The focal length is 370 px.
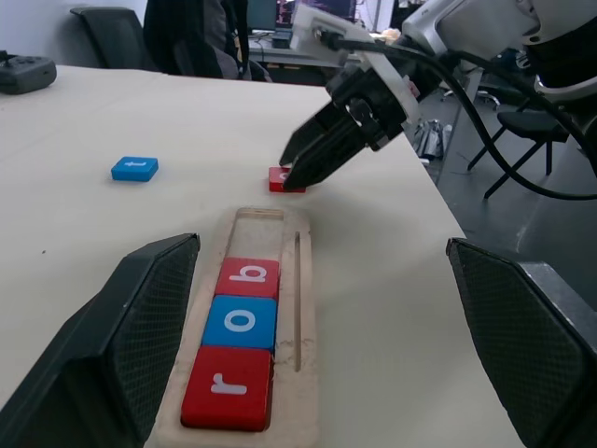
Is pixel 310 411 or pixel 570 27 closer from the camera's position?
pixel 310 411

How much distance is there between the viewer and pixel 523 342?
7.0 cm

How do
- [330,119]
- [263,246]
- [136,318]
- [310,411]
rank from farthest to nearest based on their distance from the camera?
[330,119] → [263,246] → [310,411] → [136,318]

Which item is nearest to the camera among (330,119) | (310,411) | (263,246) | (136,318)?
(136,318)

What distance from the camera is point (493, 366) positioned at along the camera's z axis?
7.9 cm

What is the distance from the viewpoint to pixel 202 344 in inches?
5.95

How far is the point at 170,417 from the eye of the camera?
5.05 inches

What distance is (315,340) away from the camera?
16.3 cm

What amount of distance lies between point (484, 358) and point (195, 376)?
0.333 feet

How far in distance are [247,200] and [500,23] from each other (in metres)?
0.208

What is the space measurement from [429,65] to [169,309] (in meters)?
0.227

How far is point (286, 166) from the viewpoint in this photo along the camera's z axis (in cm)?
31.8

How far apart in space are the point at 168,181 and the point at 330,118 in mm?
140

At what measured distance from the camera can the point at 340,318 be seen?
183 millimetres

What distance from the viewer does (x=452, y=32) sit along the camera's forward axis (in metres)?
0.245

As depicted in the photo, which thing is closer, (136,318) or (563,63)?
(136,318)

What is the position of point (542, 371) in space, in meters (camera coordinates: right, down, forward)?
(0.044, 0.026, 0.065)

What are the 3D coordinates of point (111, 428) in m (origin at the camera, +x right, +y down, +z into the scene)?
(-0.032, 0.034, 0.061)

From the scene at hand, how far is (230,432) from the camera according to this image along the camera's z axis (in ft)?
0.413

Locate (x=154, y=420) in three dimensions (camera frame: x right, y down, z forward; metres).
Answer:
(-0.029, 0.039, 0.072)

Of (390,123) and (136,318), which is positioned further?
(390,123)

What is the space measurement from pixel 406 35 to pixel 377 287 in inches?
7.03
